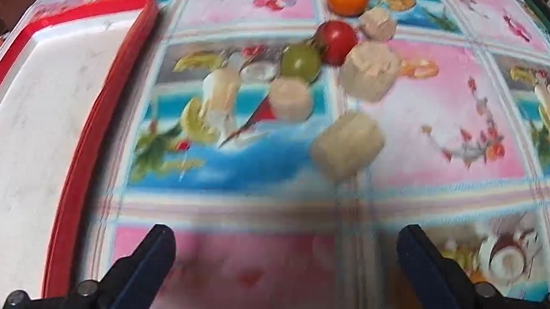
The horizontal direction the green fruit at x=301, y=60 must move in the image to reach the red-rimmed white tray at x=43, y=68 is left.
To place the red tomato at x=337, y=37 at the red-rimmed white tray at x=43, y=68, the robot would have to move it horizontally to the left in the image.
